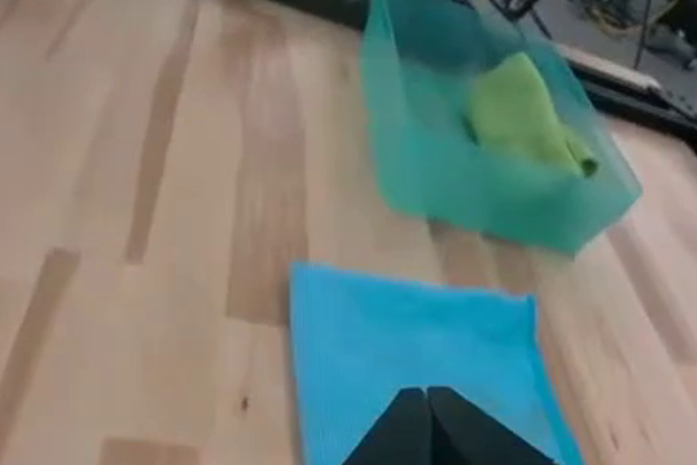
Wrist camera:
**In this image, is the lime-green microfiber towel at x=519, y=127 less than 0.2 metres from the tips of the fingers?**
Nope

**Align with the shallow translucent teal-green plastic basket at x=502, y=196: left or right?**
Right

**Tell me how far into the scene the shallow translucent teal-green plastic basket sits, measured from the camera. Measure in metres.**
0.436 metres

